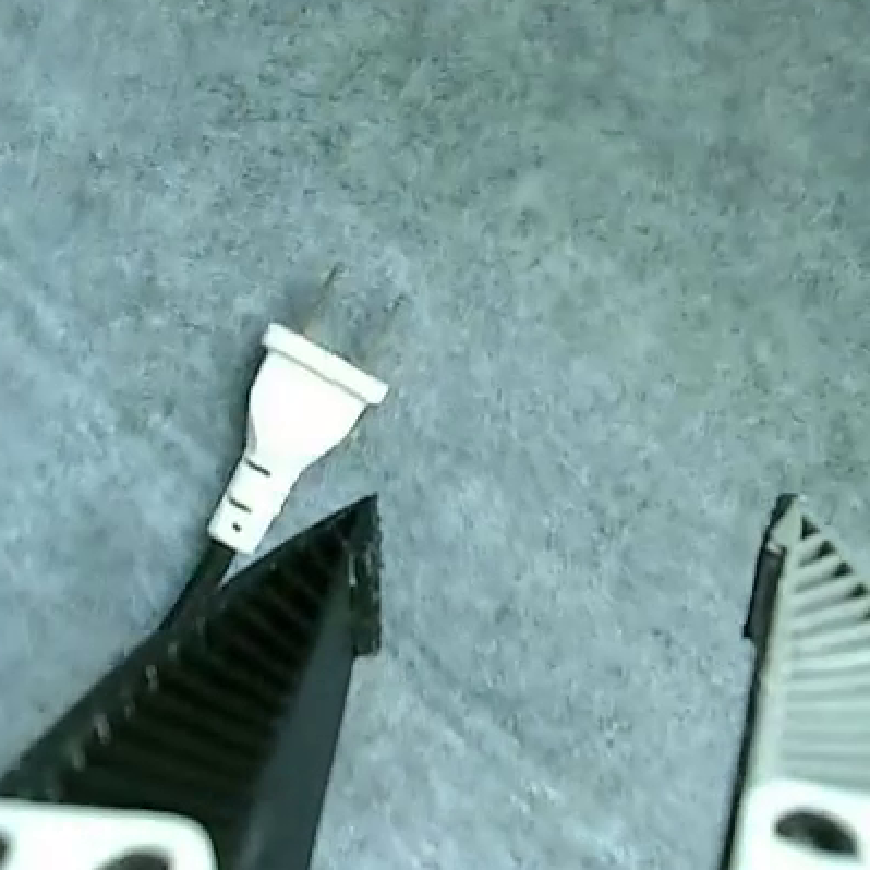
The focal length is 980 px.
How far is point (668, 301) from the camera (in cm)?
18.9
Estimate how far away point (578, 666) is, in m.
0.18
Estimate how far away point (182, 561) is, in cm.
17.9
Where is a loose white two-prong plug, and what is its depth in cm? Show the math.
Location: (299, 437)
Edge pixels: (217, 542), (331, 353)
Apparent size = sqrt((331 - 217)^2 + (542 - 353)^2) = 221 px
Actual size: about 3.9 cm
Distance from the camera = focal length * actual size / apparent size = 980 * 3.9 / 221 = 17.3 cm
